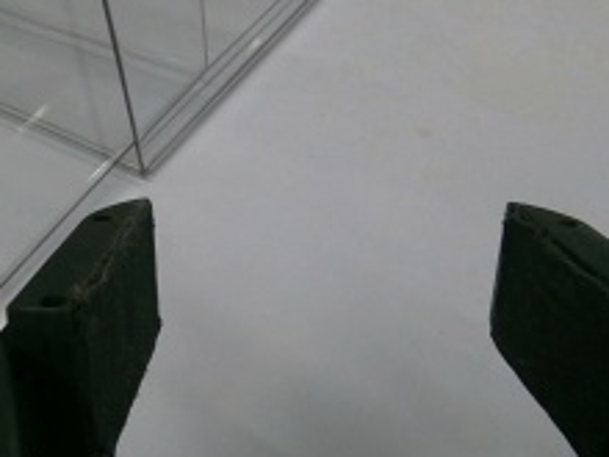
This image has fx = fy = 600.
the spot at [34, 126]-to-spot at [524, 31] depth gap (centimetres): 5
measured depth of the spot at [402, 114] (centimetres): 23
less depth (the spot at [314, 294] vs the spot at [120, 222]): spot at [120, 222]
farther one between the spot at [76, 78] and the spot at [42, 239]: spot at [76, 78]
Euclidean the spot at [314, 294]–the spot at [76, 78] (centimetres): 13
